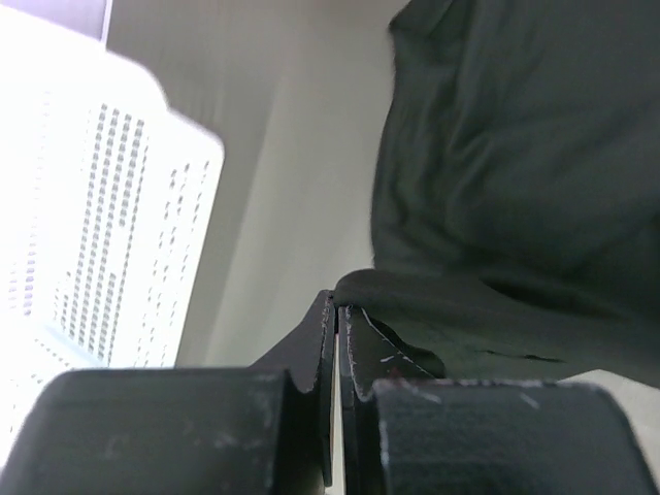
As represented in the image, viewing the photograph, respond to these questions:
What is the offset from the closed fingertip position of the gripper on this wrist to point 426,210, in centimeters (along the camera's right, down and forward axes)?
(5.9, -4.4, 11.7)

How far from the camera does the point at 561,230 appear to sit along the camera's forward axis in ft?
0.79

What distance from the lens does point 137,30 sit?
1.127 ft

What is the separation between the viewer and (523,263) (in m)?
0.25

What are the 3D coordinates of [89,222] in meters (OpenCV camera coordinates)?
(-0.246, -0.026, 0.400)

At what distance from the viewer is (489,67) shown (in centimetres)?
23.7

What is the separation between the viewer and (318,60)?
0.942 feet

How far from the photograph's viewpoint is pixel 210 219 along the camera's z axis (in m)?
0.34

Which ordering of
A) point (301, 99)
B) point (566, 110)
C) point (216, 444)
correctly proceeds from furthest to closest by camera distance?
1. point (301, 99)
2. point (566, 110)
3. point (216, 444)

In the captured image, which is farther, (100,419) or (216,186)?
(216,186)

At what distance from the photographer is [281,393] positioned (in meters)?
0.04

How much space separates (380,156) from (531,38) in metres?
0.11

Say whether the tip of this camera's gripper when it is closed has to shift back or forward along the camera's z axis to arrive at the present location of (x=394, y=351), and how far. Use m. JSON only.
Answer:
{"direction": "back", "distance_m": 0.061}

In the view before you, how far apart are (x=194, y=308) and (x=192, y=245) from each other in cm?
6.0

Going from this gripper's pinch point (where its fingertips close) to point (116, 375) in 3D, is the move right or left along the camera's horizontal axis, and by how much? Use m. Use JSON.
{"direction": "left", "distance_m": 0.020}

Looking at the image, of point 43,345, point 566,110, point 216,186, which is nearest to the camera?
point 566,110

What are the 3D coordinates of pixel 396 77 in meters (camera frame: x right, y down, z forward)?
(0.041, -0.113, 0.266)

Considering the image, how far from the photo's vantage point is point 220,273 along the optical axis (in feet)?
1.15

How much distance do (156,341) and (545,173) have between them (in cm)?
36.0

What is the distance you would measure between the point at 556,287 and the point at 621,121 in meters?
0.10

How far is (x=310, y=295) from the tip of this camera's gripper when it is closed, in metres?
0.17

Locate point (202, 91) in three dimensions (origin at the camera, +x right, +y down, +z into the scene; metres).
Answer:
(-0.109, -0.128, 0.328)

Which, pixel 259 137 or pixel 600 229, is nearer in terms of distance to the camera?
pixel 600 229

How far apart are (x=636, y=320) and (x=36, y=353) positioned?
58.1 cm

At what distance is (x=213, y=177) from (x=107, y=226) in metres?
0.14

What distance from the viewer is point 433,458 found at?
0.03 metres
